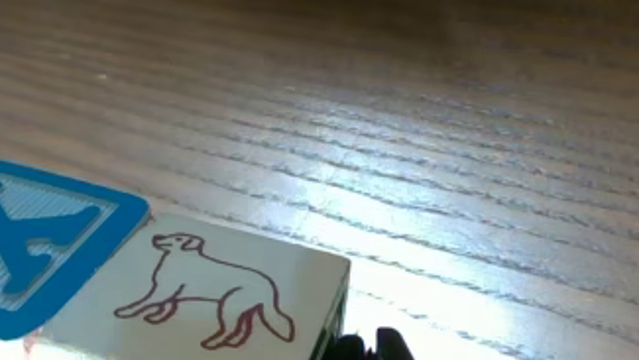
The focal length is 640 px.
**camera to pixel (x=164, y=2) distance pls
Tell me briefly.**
The distance from the camera to pixel (x=164, y=2) is 6.7 inches.

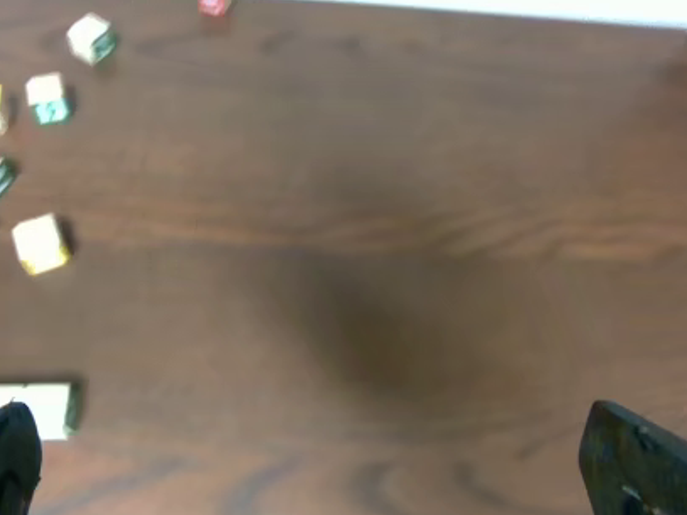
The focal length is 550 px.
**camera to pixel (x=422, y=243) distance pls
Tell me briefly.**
The distance from the camera to pixel (x=422, y=243) is 20.3 inches.

